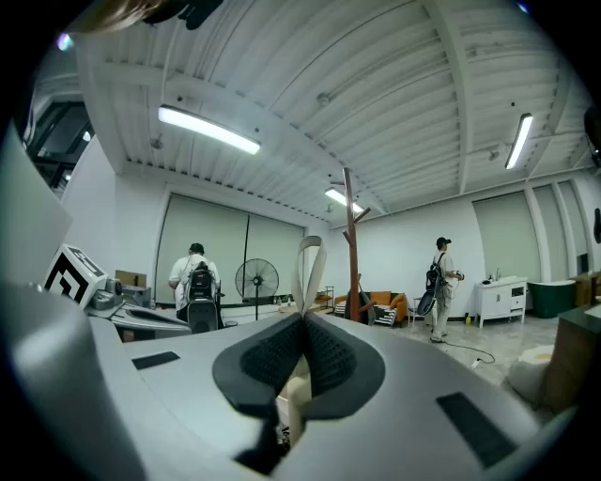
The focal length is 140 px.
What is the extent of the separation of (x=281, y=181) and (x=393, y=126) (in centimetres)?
287.6

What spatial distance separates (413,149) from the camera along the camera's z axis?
7.143 ft

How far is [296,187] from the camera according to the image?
390.6 centimetres

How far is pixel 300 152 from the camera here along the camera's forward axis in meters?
2.65

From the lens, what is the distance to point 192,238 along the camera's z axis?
10.910 feet

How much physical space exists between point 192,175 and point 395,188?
5.76 meters

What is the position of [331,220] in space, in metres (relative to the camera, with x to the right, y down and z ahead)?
(1.330, -1.088, 6.365)

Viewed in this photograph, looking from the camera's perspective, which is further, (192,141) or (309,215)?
(309,215)

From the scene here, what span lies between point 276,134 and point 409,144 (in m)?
2.61

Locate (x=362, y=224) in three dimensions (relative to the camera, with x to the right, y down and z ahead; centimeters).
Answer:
(241.7, -80.7, 543.7)

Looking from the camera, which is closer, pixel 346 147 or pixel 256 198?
pixel 346 147

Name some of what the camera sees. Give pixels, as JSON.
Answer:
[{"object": "rack", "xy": [349, 244]}]

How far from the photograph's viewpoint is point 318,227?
244.89 inches

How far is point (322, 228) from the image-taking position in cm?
635.9

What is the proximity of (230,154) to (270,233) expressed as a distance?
289.1cm

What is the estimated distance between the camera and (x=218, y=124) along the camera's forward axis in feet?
4.78

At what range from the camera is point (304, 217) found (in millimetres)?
5735

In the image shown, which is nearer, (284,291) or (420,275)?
(420,275)
